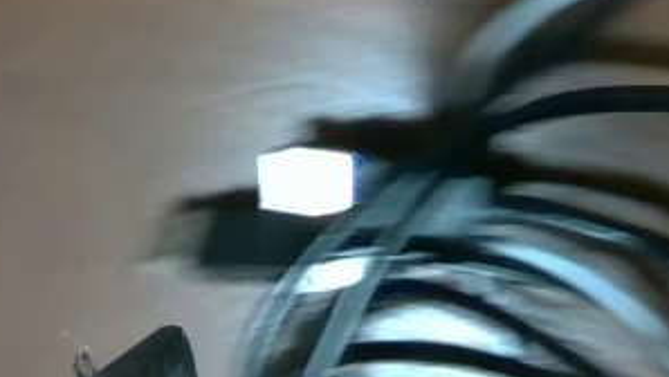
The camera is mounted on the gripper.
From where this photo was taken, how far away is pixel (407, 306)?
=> Somewhere near 154 millimeters.
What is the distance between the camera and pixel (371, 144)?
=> The camera is 142 millimeters from pixel (371, 144).
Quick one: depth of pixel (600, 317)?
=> Maybe 140 millimeters.
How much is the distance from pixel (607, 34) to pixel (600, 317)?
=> Close to 56 millimeters.
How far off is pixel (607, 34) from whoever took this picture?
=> 117 millimeters or so.
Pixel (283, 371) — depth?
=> Approximately 174 millimeters.
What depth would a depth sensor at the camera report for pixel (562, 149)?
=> Pixel (562, 149) sits about 129 millimeters away.
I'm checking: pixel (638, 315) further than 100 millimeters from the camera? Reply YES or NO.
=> YES
